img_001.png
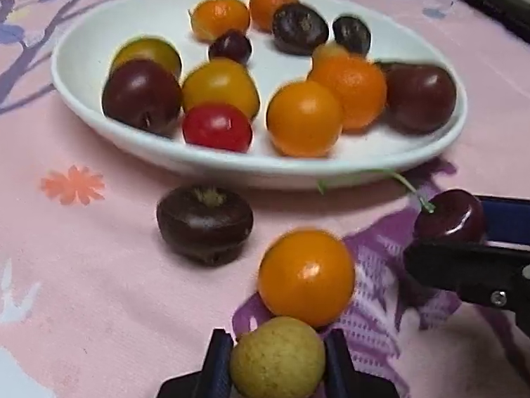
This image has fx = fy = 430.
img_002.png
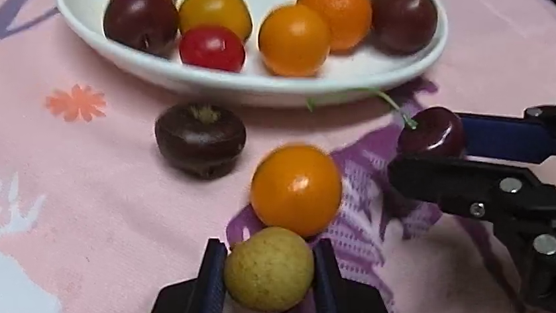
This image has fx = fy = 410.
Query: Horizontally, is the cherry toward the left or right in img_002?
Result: Right.
